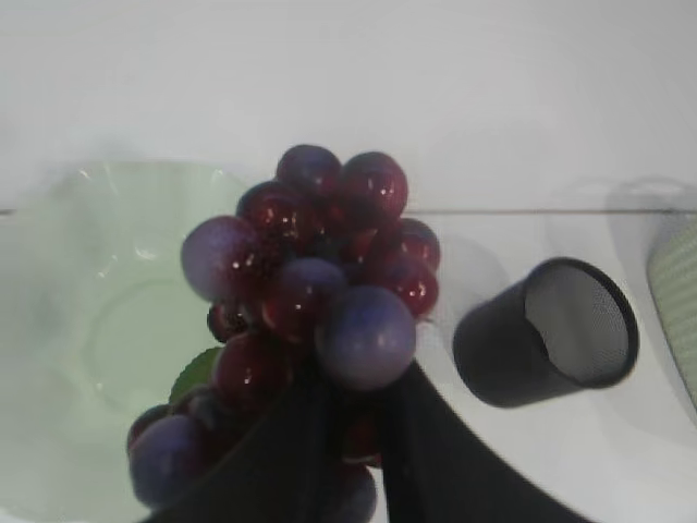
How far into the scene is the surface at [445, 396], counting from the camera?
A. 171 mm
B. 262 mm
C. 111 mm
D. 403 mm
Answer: D
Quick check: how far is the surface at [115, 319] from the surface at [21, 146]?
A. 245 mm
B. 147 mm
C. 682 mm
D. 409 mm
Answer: B
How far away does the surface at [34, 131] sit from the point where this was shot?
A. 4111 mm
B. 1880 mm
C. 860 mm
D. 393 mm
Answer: D
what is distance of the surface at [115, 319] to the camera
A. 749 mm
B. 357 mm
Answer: B
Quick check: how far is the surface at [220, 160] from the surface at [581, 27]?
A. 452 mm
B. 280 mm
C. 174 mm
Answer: A
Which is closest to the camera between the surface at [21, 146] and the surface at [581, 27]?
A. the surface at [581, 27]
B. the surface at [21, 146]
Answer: B
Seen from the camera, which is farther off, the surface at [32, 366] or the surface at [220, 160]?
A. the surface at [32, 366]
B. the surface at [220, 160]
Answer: B
